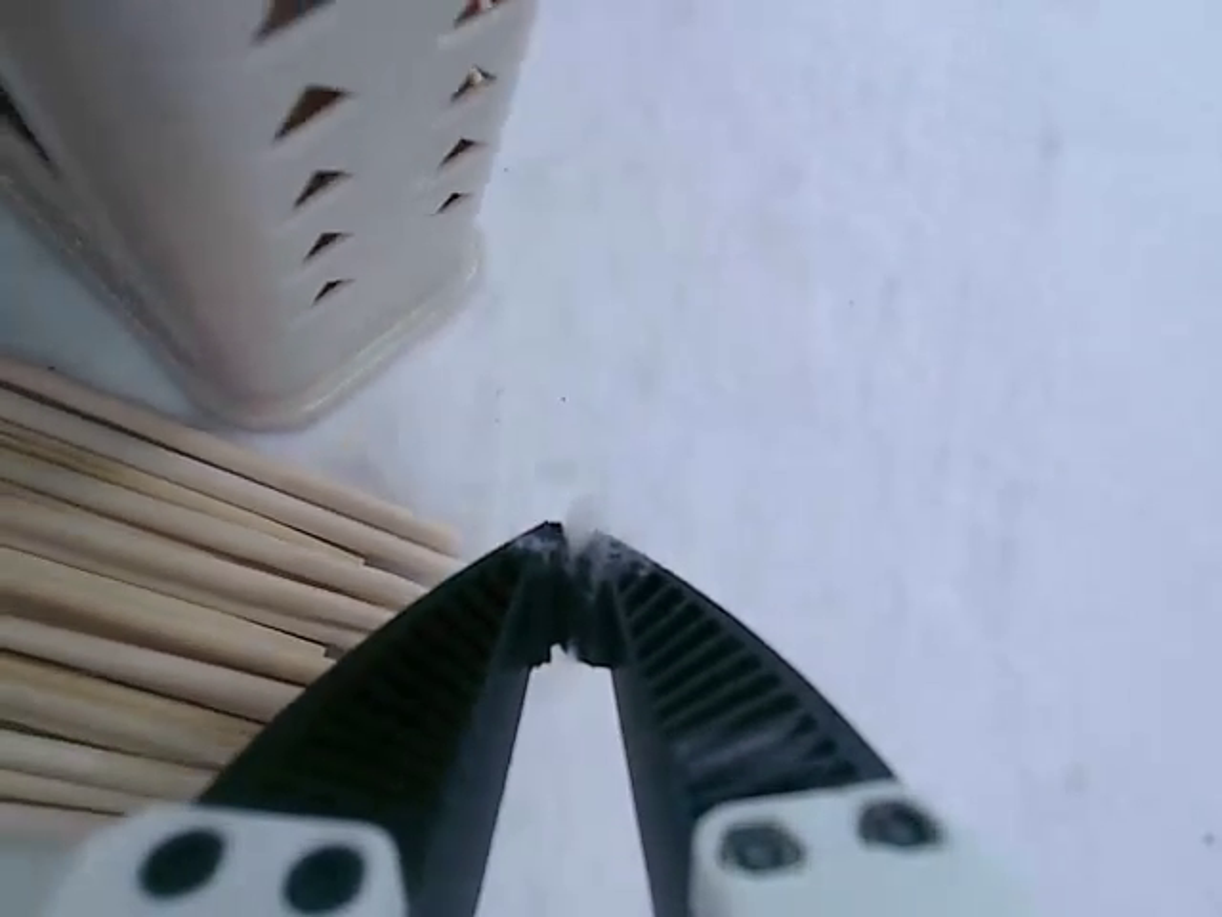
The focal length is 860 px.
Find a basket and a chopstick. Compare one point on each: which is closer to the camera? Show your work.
Basket: pixel (285, 191), depth: about 11.5 cm
Chopstick: pixel (153, 612), depth: about 16.2 cm
Comparison: 11.5 < 16.2
Closer: basket
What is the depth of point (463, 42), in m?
0.118
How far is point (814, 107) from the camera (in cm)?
24.6
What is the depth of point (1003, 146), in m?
0.258
